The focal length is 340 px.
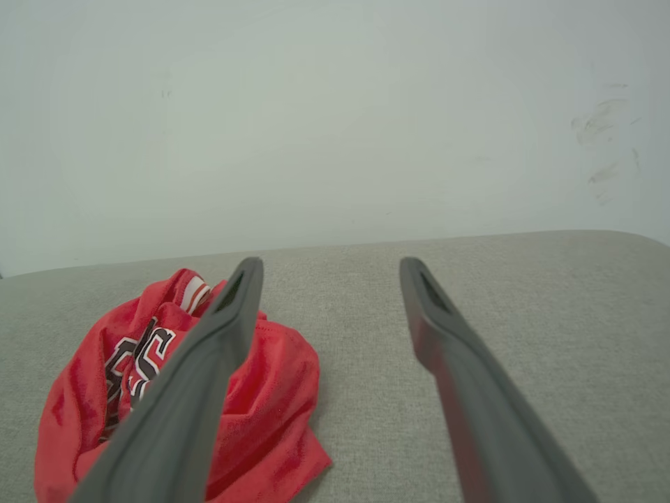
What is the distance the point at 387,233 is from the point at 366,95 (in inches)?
10.16

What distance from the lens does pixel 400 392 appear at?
9.82 inches

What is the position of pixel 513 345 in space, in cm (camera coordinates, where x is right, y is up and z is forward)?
(14.5, -7.6, 27.8)

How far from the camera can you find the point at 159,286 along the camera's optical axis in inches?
11.26

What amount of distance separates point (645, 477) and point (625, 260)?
278 mm

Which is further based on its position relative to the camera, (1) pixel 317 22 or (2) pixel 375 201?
(2) pixel 375 201

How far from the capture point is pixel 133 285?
458 millimetres

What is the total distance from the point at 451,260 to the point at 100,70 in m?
0.70

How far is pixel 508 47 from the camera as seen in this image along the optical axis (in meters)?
0.52

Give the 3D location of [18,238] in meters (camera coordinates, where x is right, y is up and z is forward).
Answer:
(-0.795, 0.032, 0.804)

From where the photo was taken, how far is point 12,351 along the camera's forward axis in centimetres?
35.1

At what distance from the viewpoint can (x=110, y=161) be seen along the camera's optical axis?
67.9 centimetres

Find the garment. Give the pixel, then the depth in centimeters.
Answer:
(273, 391), 20.0 centimeters

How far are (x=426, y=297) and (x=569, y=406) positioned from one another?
21.3cm

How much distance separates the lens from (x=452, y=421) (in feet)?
0.23

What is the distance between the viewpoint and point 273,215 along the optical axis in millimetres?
692

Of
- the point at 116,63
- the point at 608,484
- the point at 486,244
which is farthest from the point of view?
the point at 116,63

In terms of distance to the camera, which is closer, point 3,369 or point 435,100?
point 3,369
